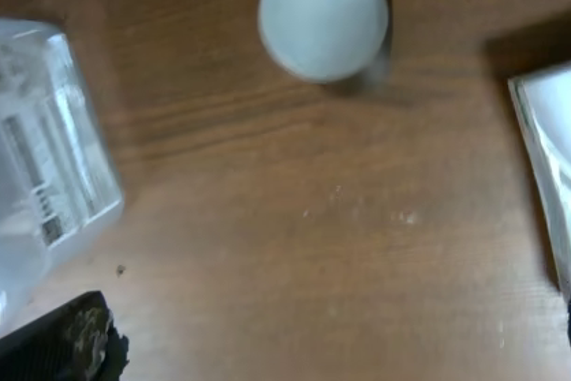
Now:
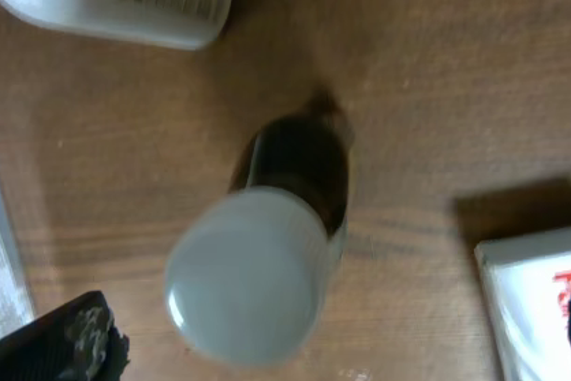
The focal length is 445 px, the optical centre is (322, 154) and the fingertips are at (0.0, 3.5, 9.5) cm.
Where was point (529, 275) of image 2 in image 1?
[557, 87]
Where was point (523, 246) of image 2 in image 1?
[551, 69]
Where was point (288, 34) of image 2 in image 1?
out of view
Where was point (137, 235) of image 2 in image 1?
[203, 108]
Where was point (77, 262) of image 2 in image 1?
[153, 140]
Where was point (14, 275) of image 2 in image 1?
[102, 152]
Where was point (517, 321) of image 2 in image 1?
[548, 133]
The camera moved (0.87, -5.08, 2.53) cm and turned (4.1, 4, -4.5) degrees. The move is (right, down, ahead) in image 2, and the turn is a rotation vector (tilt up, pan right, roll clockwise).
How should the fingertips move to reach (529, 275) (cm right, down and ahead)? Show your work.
Same point in image 1: (557, 87)
Lens distortion: small
With the camera's turn undone = (557, 87) rotated by (-4.1, -4, 4.5) degrees = (520, 138)
Parallax in y = 138 − 275 = -137 px
Pixels from centre = 138 − 154 = -16 px
Depth = (focal length × move down − pixels from centre × move ahead) / parallax = (445 × (-5.08) − (-16) × 2.53) / (-137) = (-2260.6 − (-40.48)) / (-137) = -2220.12 / (-137) = 16.2 cm
Right of the camera = (x − centre x) × depth / focal length = (529 − 322) × 16.2 / 445 = 7.5 cm
Down from the camera = (y − centre y) × depth / focal length = (275 − 154) × 16.2 / 445 = 4.4 cm
From the fingertips = (right, down, depth) − fingertips = (7.5, 4.4, 16.2) − (0.0, 3.5, 9.5) = (7.5, 0.9, 6.7) cm
Would the fingertips close on that exact spot? no
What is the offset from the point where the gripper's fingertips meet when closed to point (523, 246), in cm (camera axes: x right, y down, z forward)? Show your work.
Same point in image 1: (551, 69)
Lens distortion: small
With the camera's turn undone = (551, 69) rotated by (-4.1, -4, 4.5) degrees = (516, 120)
Parallax in y = 120 − 246 = -126 px
Pixels from centre = 120 − 154 = -34 px
Depth = (focal length × move down − pixels from centre × move ahead) / parallax = (445 × (-5.08) − (-34) × 2.53) / (-126) = (-2260.6 − (-86.02)) / (-126) = -2174.58 / (-126) = 17.3 cm
Right of the camera = (x − centre x) × depth / focal length = (523 − 322) × 17.3 / 445 = 7.8 cm
Down from the camera = (y − centre y) × depth / focal length = (246 − 154) × 17.3 / 445 = 3.6 cm
From the fingertips = (right, down, depth) − fingertips = (7.8, 3.6, 17.3) − (0.0, 3.5, 9.5) = (7.8, 0.1, 7.8) cm
Would the fingertips close on that exact spot? no
